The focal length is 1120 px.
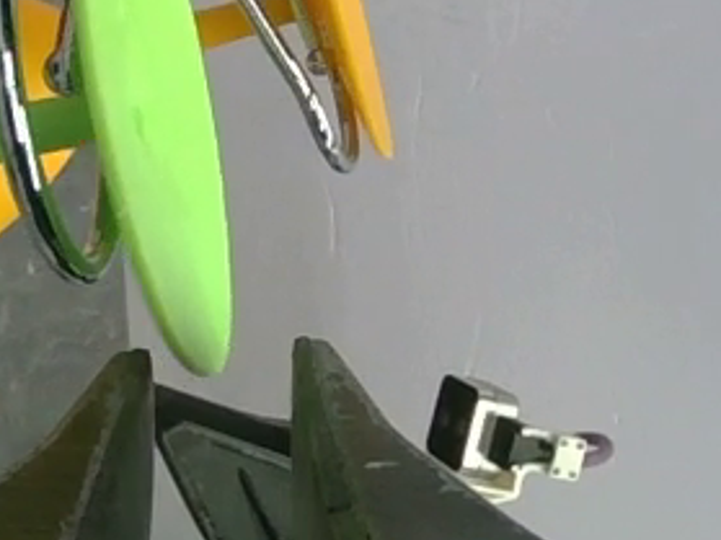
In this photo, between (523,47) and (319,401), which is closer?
(319,401)

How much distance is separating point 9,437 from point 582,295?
1.386 feet

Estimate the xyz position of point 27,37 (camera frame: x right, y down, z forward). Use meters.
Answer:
(-0.073, -0.051, 0.237)

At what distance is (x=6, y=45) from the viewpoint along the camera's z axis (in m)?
0.109

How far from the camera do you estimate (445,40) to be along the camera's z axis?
0.879 meters

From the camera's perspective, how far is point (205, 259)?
0.161 m

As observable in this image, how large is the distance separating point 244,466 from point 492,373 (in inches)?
16.67

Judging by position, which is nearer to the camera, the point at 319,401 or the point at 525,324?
the point at 319,401

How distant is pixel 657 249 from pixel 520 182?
11.0 cm

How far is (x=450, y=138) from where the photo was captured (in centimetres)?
87.5

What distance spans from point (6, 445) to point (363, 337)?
11.81 inches

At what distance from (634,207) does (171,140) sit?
719 millimetres

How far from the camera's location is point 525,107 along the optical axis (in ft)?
2.827

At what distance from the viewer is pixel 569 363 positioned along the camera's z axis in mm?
845

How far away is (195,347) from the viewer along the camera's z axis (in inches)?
5.72

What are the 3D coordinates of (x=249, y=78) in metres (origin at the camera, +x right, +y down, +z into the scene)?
(-0.094, -0.159, 0.917)

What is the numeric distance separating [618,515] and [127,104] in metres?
0.753

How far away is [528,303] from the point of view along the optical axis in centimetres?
85.4

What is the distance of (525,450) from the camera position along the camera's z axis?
533 mm

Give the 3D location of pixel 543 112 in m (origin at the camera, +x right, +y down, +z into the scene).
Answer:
(0.136, -0.120, 0.858)
